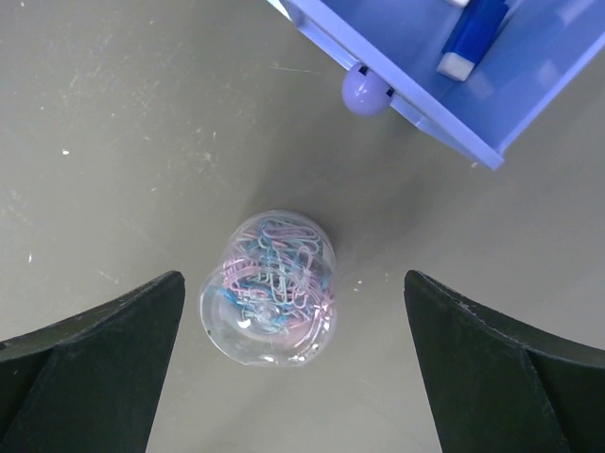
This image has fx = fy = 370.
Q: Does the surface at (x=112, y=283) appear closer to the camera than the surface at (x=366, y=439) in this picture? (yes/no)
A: Yes.
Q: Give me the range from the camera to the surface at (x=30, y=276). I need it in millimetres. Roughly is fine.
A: Maybe 219 mm.
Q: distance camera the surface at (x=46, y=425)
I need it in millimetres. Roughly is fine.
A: Its depth is about 69 mm.
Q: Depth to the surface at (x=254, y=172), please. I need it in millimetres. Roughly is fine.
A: The camera is 186 mm from the surface at (x=254, y=172).
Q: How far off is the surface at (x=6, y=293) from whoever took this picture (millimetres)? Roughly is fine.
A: I'd say 224 mm.
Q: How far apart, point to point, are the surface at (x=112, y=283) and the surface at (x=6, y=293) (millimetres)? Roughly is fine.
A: That's roughly 71 mm.
